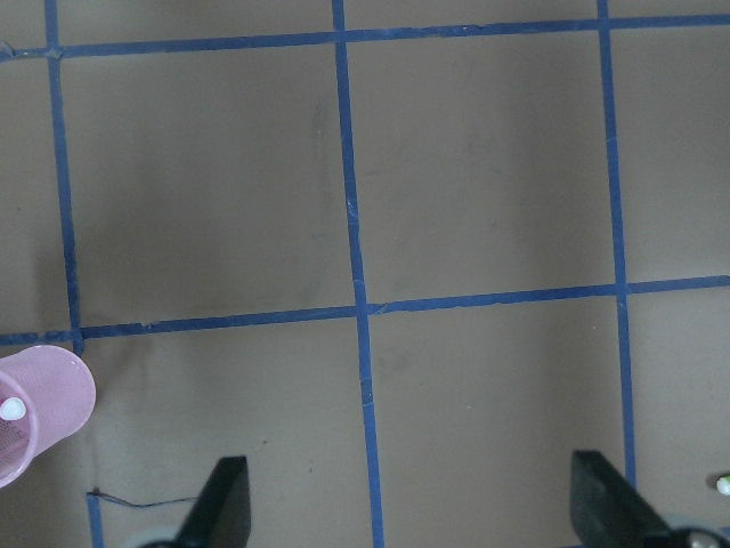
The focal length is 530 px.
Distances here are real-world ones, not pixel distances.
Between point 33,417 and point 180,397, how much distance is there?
0.418 feet

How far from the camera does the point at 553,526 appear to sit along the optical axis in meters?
0.49

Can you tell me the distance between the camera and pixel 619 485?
12.3 cm

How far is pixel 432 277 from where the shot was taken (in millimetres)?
474

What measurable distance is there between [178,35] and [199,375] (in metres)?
0.29

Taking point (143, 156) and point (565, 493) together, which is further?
point (565, 493)

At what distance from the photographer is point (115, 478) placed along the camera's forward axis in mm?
464

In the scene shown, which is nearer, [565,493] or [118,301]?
[118,301]

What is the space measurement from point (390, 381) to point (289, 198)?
0.611 feet

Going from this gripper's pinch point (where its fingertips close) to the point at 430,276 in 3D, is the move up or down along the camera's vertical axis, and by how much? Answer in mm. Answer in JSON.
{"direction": "up", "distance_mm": 55}

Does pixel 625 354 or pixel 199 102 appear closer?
pixel 199 102

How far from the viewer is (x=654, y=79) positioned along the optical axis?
18.89 inches

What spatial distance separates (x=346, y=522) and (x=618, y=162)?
40.8 cm

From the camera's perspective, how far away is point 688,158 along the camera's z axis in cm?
48.4

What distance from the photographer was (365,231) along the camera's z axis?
469 millimetres

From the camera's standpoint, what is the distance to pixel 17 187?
0.45 metres

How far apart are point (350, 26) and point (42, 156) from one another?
0.29 metres

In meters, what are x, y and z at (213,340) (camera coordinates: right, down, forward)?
(-0.134, 0.058, 0.465)

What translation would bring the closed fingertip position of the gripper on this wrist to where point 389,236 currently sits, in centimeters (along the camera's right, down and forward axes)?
(0.8, -9.1, 31.1)

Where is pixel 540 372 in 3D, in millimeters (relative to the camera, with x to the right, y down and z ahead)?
(157, 90, 483)

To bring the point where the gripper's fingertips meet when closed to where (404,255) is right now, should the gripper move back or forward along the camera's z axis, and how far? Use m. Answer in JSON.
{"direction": "forward", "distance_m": 0.312}

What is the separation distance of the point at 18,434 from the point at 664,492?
1.855 feet

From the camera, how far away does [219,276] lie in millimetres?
463

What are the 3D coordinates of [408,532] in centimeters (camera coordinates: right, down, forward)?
(3.8, 23.5, 48.2)

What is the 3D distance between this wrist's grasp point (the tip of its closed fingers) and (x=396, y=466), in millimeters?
339
